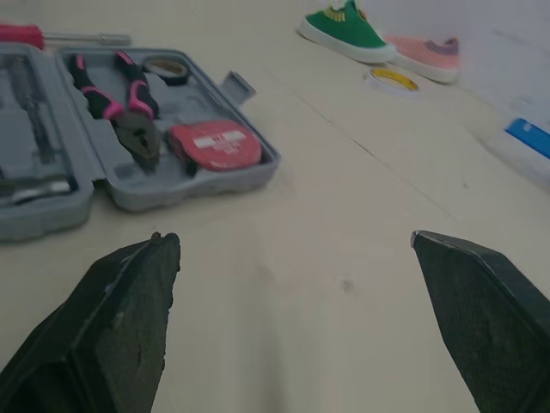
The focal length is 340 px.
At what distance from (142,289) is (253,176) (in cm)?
17.1

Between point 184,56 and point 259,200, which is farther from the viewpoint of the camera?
point 184,56

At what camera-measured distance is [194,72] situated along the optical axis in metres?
0.325

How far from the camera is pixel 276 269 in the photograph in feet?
0.659

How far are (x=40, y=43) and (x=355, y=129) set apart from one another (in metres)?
0.317

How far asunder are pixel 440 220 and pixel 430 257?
221 mm

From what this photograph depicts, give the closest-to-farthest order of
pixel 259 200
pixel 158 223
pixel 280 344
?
1. pixel 280 344
2. pixel 158 223
3. pixel 259 200

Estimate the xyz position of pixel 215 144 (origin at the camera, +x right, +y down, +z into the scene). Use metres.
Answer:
(-0.044, -0.045, 0.240)

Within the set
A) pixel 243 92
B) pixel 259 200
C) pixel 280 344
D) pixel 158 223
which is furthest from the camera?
pixel 243 92

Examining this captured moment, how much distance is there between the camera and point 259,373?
0.156 meters

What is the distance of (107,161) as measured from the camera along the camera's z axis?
0.207 metres

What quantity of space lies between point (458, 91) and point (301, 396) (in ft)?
2.022

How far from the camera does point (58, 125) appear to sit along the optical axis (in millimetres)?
215

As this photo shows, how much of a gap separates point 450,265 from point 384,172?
0.833 feet

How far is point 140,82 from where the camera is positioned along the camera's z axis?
0.277 m

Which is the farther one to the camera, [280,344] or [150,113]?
[150,113]

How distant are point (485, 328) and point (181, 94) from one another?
298 millimetres

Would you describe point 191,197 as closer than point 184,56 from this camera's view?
Yes

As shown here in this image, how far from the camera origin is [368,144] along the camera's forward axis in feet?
1.165

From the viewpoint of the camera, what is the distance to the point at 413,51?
591mm

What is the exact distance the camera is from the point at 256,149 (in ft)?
0.819

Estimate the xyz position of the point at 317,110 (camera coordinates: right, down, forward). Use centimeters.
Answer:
(4.6, -10.9, 37.9)

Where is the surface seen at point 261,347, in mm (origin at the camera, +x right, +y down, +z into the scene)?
(-7, 69, 165)
